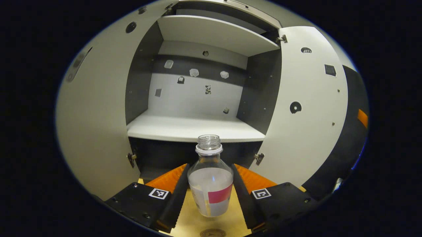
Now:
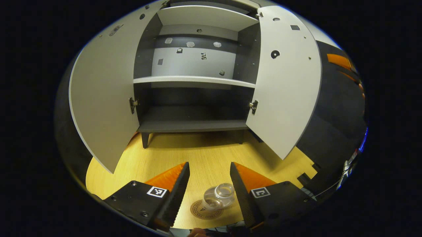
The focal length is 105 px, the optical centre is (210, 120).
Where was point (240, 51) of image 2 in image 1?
[248, 84]
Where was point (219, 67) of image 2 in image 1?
[223, 105]
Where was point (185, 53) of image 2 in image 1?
[187, 84]
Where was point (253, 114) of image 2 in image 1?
[257, 164]
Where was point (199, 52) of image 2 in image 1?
[203, 84]
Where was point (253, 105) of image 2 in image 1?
[258, 156]
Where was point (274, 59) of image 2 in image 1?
[292, 114]
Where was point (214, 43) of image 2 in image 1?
[221, 73]
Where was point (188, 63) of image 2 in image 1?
[189, 97]
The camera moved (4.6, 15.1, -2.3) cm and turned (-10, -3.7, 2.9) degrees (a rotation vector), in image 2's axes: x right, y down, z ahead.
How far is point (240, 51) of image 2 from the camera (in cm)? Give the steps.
Same point in image 1: (248, 84)
Lens distortion: too large to triangulate
Depth ≈ 45.7 cm
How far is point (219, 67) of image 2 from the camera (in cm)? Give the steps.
Same point in image 1: (223, 105)
Lens distortion: too large to triangulate
Depth ≈ 53.6 cm
